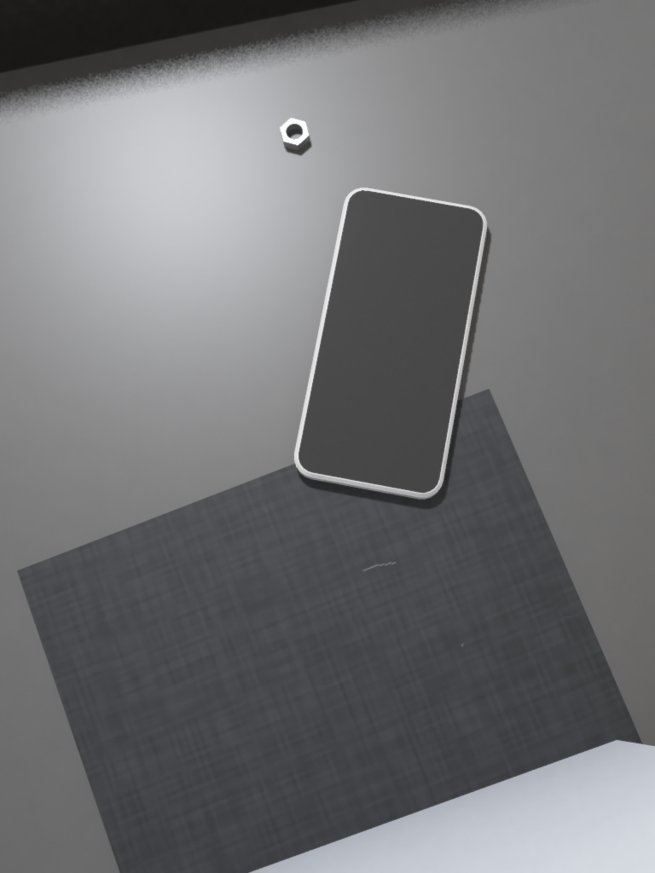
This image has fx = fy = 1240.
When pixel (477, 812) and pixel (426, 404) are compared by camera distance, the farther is pixel (426, 404).
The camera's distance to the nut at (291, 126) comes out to 62.2 centimeters.
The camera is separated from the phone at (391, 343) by 59.3 centimeters.
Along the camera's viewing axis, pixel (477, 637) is 57.3 centimeters out.
